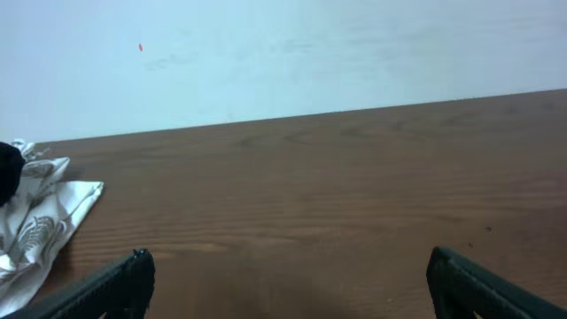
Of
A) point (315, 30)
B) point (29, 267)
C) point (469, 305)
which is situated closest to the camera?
point (469, 305)

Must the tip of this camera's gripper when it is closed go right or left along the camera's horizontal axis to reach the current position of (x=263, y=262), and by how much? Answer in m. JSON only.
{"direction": "left", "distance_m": 0.022}

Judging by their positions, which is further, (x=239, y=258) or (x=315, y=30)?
(x=315, y=30)

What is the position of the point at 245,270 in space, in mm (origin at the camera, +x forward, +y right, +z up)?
(292, -40, -112)

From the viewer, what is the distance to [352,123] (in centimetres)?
56.9

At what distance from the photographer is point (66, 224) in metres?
0.350

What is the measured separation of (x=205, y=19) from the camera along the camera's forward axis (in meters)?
0.514

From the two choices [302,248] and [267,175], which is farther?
[267,175]

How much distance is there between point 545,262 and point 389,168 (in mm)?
200

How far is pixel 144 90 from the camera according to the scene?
568 mm

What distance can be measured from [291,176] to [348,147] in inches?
4.98

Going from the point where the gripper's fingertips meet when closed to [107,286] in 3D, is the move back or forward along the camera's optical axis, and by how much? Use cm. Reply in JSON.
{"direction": "back", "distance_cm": 2.4}

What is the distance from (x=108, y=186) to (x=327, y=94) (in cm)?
43.5

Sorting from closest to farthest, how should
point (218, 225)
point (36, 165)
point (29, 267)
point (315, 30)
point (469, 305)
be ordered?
point (469, 305)
point (29, 267)
point (218, 225)
point (36, 165)
point (315, 30)

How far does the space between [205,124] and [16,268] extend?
16.06 inches

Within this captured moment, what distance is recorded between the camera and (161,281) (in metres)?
0.288

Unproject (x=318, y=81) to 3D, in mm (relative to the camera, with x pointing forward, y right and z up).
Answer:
(589, 68, 162)

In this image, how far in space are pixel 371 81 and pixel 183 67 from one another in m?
0.378

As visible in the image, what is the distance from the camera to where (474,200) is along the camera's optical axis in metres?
0.357

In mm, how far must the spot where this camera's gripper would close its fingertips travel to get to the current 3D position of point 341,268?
213

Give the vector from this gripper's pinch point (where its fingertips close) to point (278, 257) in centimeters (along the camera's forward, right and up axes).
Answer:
(20.8, -0.6, -6.9)

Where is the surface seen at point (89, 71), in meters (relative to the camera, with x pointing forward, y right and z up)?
(0.541, -0.373, 0.169)

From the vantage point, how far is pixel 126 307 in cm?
8.2

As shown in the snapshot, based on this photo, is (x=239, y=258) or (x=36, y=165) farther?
(x=36, y=165)

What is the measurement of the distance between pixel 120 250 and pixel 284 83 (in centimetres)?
41.0

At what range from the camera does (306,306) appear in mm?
256

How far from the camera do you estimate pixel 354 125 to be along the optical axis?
56.0cm
